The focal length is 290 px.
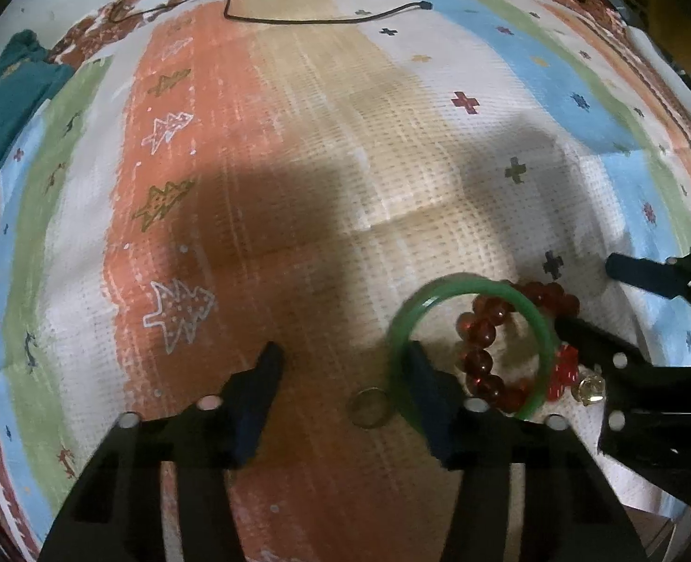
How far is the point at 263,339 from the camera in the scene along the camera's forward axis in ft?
0.378

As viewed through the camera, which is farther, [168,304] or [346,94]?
[346,94]

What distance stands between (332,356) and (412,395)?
0.036m

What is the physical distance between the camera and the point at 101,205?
132mm

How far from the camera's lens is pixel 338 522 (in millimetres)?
91

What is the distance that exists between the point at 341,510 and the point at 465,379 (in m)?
0.078

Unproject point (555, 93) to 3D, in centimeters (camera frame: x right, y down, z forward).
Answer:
(17.9, -15.8, 15.6)

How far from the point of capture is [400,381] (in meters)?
0.110

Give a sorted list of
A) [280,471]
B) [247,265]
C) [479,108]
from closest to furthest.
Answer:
[280,471] → [247,265] → [479,108]

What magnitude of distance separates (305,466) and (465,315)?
93 mm

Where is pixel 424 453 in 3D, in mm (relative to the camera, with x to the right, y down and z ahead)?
(33, 72, 102)

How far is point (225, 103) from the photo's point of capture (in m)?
0.151

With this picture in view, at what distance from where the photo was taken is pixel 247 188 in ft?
0.432

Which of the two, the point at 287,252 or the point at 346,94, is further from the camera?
the point at 346,94

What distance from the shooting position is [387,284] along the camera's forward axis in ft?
0.396

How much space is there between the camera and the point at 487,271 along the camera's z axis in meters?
0.121

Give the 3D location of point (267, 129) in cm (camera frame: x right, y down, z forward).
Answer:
(-4.4, -8.6, 14.3)

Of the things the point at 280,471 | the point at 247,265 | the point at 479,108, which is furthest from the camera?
the point at 479,108

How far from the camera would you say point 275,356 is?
0.108m

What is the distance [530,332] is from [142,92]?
1.055ft

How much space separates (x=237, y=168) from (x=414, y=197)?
91mm

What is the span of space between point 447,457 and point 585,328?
3.66 inches
